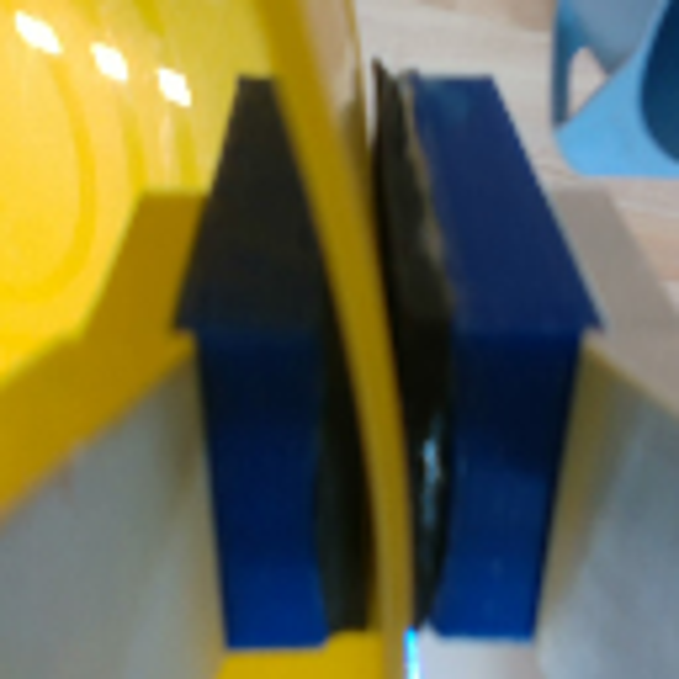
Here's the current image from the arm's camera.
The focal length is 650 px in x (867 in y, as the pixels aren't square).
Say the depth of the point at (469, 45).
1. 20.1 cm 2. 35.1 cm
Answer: 2.
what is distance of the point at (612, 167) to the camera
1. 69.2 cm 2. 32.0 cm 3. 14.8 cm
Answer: 2.
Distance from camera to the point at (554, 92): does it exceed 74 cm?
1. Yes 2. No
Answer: 2.
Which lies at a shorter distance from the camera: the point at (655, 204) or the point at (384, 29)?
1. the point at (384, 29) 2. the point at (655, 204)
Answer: 1.
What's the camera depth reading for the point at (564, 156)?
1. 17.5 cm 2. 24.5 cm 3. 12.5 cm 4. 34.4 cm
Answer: 4.
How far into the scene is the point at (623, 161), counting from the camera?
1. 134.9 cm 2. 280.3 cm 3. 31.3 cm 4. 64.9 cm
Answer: 3.
